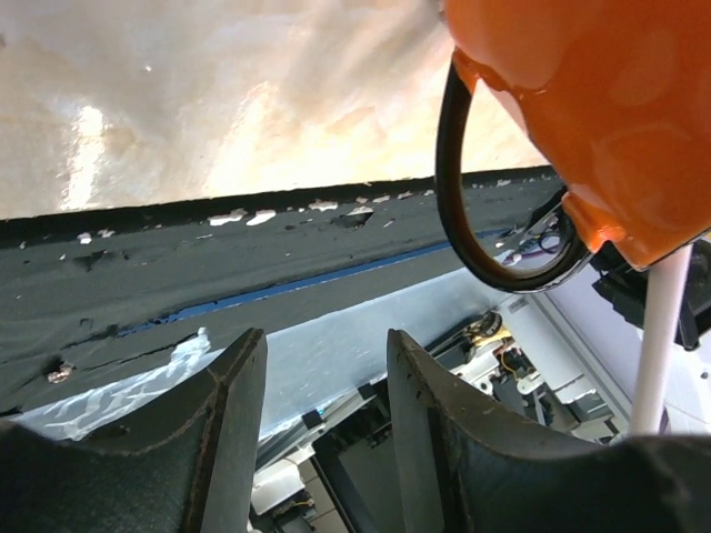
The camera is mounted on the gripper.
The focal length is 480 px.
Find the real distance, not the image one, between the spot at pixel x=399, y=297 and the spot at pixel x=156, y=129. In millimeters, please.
317 millimeters.

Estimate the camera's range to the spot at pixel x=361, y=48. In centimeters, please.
13.4 centimeters.

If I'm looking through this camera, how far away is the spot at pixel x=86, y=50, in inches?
3.5 inches.

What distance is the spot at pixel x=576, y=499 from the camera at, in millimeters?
43 millimeters.

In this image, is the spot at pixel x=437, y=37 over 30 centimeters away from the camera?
No.

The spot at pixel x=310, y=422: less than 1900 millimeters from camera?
Yes.

